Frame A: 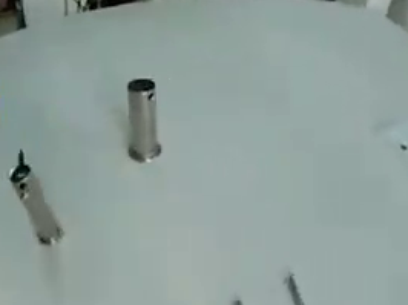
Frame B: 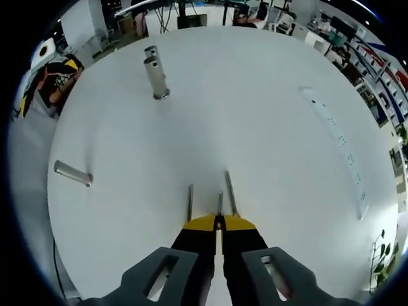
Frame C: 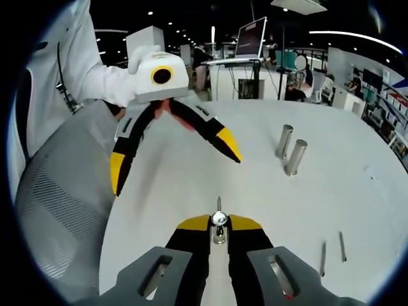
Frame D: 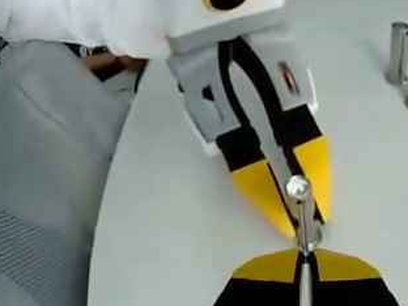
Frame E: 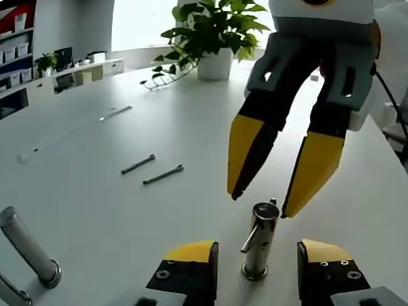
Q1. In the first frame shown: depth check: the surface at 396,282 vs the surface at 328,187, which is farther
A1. surface at 328,187

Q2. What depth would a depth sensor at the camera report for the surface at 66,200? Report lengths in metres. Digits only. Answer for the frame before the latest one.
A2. 0.274

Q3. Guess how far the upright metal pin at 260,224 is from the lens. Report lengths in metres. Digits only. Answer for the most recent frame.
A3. 0.098

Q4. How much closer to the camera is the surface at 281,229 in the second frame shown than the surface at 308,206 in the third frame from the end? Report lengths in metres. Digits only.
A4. 0.040

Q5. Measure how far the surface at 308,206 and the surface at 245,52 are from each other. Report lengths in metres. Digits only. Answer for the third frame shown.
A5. 0.787

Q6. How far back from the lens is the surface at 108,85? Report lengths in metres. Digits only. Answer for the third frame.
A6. 0.191

